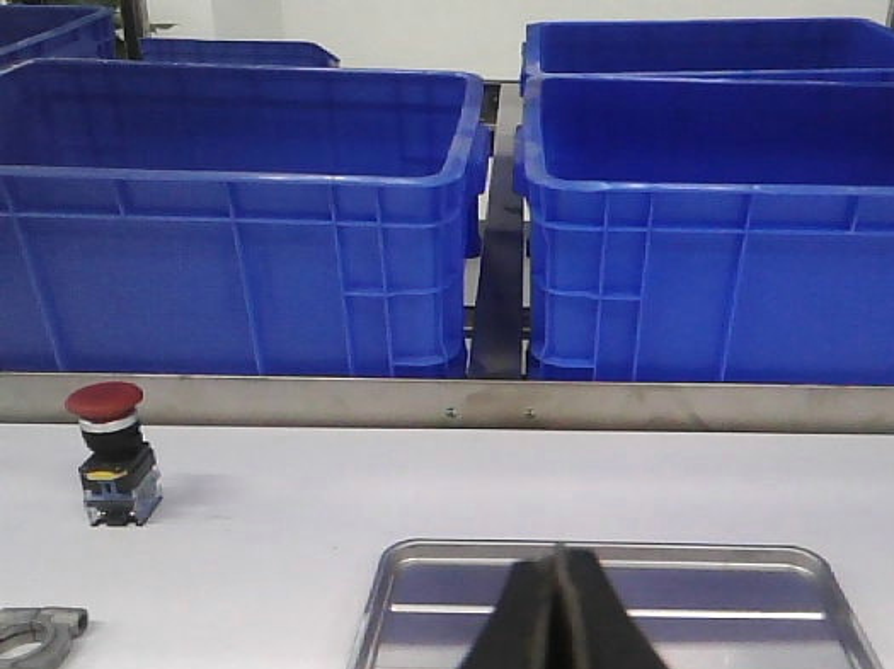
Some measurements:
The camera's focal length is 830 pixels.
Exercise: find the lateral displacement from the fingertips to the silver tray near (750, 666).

Best guess: 9.2 cm right.

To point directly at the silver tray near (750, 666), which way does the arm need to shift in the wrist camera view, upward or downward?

Nudge it down.

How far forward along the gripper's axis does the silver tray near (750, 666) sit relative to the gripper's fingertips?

21.1 cm more.

